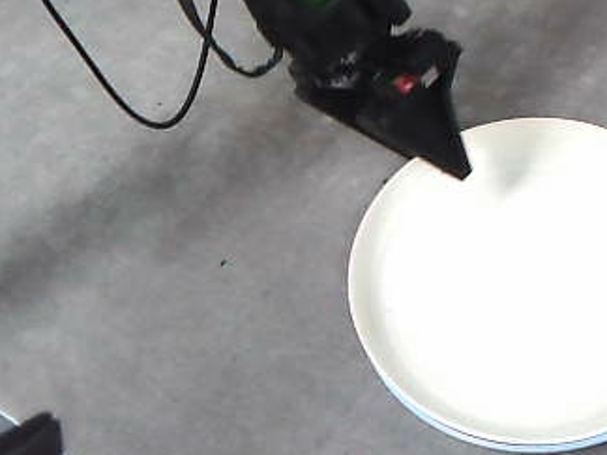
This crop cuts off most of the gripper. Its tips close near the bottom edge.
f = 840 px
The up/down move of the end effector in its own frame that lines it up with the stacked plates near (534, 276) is 12.8cm down.
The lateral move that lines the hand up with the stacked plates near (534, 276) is 9.5cm right.
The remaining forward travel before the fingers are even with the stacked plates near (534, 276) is 34.6cm.
